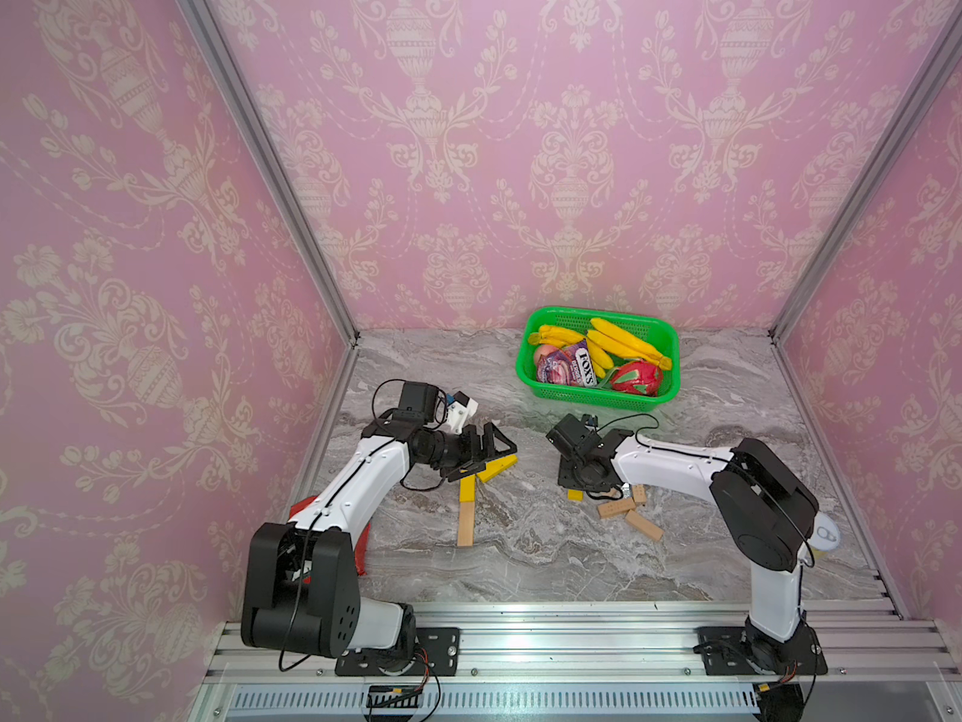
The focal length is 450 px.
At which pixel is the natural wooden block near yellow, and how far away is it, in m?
(465, 509), 0.906 m
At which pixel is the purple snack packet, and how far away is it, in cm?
(569, 364), 106.2 cm
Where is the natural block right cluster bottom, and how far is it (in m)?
(635, 520), 0.894 m
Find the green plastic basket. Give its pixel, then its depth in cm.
(664, 334), 112.5 cm
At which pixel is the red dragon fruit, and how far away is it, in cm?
(639, 376), 101.6 cm
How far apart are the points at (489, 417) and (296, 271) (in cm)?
54.8
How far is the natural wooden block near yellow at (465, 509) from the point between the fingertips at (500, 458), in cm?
15.5
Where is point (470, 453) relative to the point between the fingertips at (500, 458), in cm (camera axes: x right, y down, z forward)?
-4.1, -2.6, -9.7
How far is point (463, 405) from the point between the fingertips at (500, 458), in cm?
12.3
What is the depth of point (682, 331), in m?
1.24
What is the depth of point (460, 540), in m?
0.87
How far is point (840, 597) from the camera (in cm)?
80.7
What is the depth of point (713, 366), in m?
1.16
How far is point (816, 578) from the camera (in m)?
0.83
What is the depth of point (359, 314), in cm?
122.8
